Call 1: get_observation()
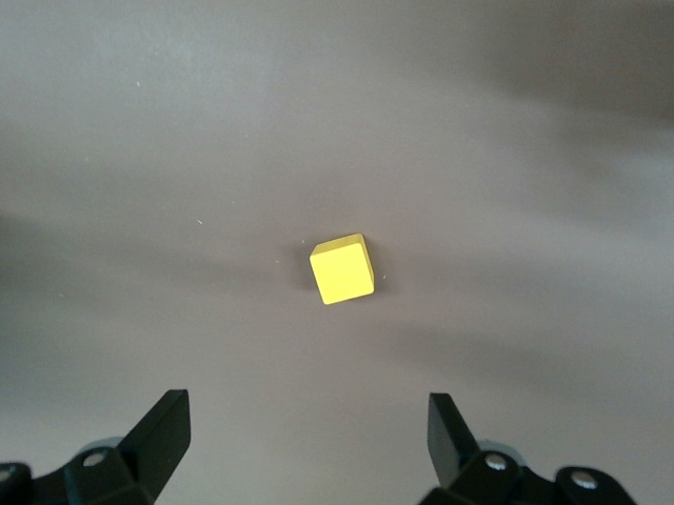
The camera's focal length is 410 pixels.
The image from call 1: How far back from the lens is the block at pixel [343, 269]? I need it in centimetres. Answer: 36.8 centimetres.
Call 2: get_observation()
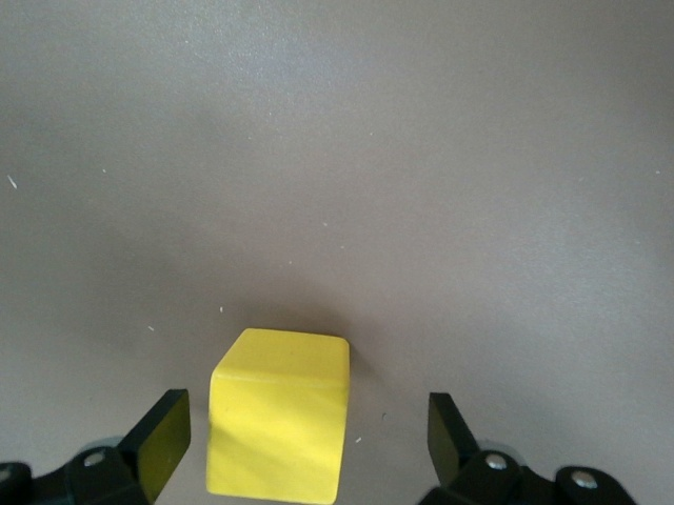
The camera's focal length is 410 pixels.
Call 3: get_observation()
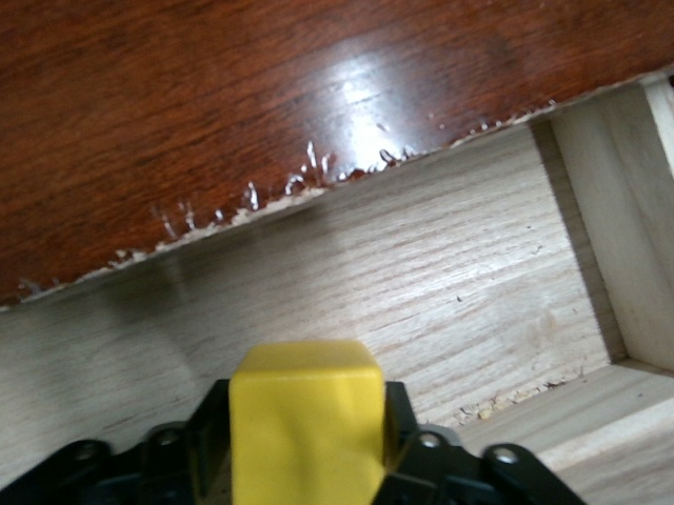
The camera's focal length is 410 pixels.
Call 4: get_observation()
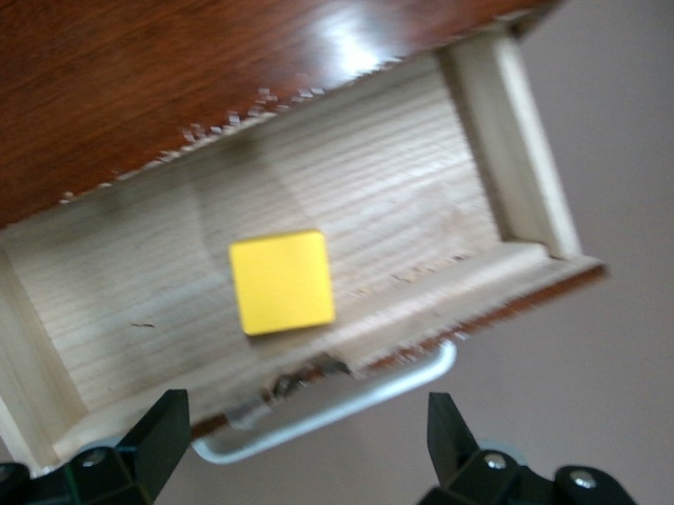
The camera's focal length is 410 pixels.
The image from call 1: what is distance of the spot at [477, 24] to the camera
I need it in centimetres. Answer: 36.2 centimetres.
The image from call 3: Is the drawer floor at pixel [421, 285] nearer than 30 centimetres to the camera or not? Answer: Yes.
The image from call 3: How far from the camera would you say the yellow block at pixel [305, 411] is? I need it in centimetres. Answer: 12.5 centimetres.
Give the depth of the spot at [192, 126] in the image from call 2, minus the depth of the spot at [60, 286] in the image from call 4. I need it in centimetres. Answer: -7.4 centimetres.
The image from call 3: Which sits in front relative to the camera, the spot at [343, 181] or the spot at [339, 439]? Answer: The spot at [343, 181].
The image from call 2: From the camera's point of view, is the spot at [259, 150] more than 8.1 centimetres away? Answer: Yes.
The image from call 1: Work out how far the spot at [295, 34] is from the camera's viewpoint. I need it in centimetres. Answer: 37.5 centimetres.
